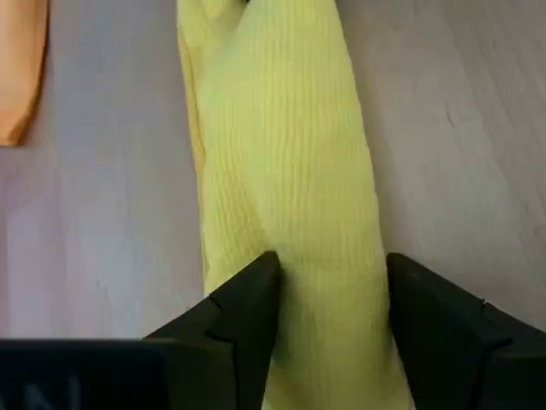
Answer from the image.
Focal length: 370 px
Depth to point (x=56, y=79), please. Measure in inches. Its depth is about 8.0 inches.
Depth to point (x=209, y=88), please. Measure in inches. Its depth is about 5.2 inches.
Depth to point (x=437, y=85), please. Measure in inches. Its depth is about 4.2 inches.
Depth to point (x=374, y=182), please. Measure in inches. Its depth is about 4.4 inches.
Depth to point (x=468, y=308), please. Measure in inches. Its depth is about 2.7 inches.
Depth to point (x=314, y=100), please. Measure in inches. Its depth is about 4.3 inches.
